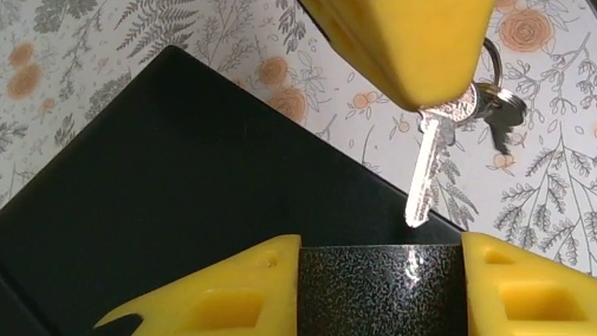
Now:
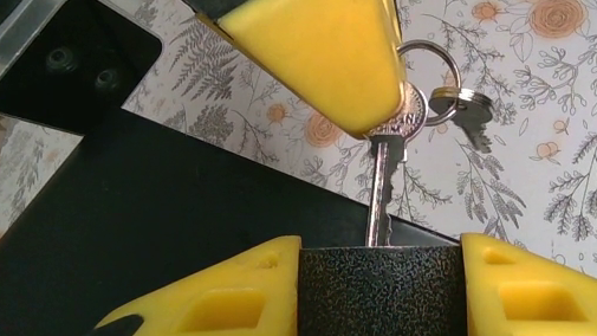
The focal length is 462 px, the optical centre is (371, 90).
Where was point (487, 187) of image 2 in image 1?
[443, 190]
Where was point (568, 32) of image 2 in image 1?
[534, 48]
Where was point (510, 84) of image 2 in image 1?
hidden
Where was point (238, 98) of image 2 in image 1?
hidden
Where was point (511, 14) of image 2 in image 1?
hidden
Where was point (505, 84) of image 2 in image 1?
hidden
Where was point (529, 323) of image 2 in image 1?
on the gripper
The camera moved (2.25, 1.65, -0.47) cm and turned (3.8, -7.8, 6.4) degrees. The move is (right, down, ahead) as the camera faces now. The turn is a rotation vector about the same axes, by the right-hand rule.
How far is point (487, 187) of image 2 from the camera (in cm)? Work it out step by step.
Match in image 1: (443, 190)
Lens distortion: small
Corrected for the turn = (443, 190) rotated by (-3.8, 7.8, -6.4) degrees = (524, 214)
Shift in x = 524 - 487 = 37 px
Pixels from centre = 524 - 371 = 153 px
Depth = (focal length * move right - pixels from centre * move ahead) / shift = (462 * 2.25 - 153 * (-0.47)) / 37 = (1039.5 - (-71.91)) / 37 = 1111.41 / 37 = 30.0 cm
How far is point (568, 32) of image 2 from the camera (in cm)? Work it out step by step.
Match in image 1: (534, 48)
Lens distortion: small
Corrected for the turn = (534, 48) rotated by (-3.8, 7.8, -6.4) degrees = (603, 55)
Shift in x = 603 - 568 = 35 px
Pixels from centre = 603 - 371 = 232 px
Depth = (focal length * move right - pixels from centre * move ahead) / shift = (462 * 2.25 - 232 * (-0.47)) / 35 = (1039.5 - (-109.04)) / 35 = 1148.54 / 35 = 32.8 cm
